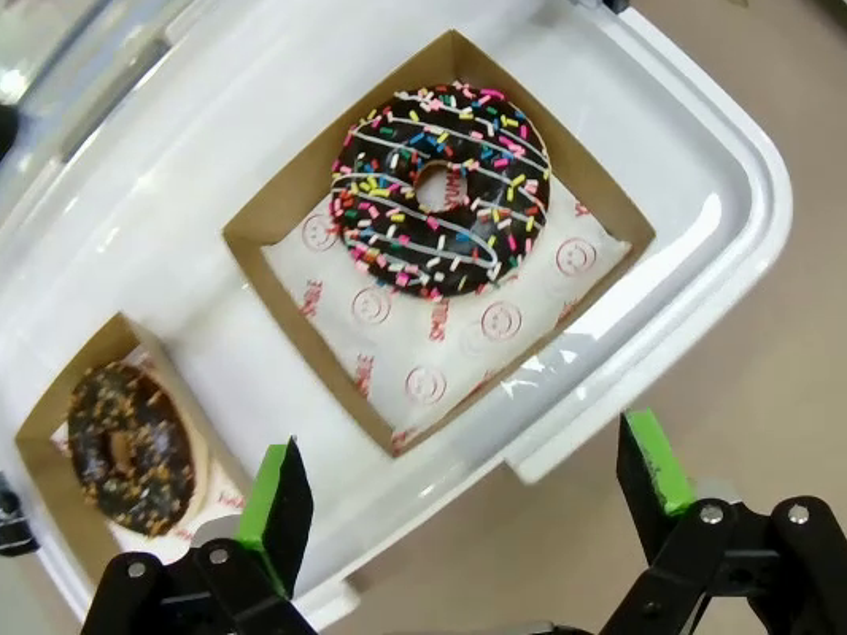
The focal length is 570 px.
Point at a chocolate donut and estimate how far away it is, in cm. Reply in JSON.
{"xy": [448, 253], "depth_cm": 22.2}
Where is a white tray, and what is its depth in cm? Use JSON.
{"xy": [321, 11], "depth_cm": 29.0}
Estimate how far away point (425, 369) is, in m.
0.249
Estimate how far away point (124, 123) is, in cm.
30.2
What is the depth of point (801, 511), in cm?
8.4
